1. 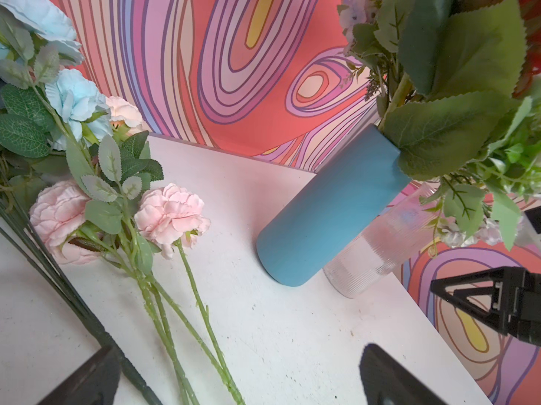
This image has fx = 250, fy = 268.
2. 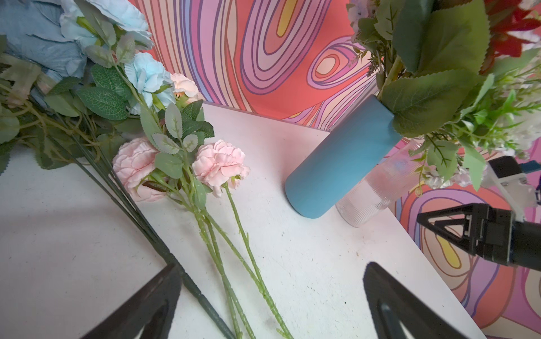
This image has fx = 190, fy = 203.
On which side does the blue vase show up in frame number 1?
Right.
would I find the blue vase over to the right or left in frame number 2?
Right.
